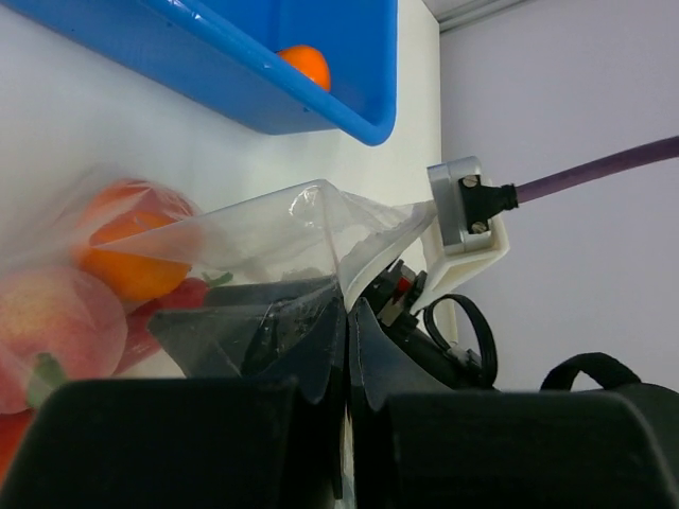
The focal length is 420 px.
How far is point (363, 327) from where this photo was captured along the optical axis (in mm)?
112

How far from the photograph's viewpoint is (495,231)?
169mm

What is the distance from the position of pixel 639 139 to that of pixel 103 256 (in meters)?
0.74

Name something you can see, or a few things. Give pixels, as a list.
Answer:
- zip-top bag (278, 225)

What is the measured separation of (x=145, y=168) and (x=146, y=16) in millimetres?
119

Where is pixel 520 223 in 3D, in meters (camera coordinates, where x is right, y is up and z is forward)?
(0.306, 0.056, 0.720)

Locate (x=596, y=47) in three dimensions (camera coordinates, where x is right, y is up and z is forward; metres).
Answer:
(0.419, 0.346, 0.682)

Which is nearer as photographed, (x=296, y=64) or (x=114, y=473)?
(x=114, y=473)

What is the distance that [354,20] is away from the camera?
1.288ft

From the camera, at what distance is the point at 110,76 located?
11.53 inches

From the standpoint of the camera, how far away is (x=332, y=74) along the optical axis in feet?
1.29

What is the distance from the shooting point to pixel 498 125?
763 millimetres

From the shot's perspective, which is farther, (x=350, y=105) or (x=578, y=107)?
(x=578, y=107)

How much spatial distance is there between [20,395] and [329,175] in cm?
37.0

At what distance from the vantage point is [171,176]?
1.074 feet

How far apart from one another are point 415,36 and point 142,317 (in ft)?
2.24

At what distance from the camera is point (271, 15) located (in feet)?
1.39

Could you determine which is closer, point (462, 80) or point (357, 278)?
point (357, 278)
